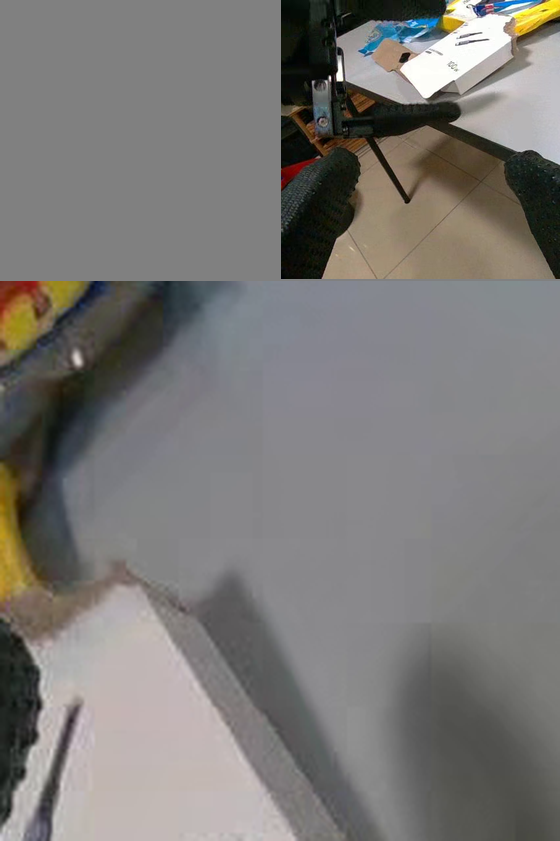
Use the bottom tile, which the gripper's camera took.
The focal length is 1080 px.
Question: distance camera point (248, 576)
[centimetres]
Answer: around 21.0 cm

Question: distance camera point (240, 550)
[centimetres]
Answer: around 21.5 cm

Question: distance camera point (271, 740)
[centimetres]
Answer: around 17.3 cm

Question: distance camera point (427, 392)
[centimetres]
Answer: around 18.9 cm

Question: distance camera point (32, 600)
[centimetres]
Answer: around 20.4 cm

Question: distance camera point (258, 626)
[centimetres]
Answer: around 20.3 cm

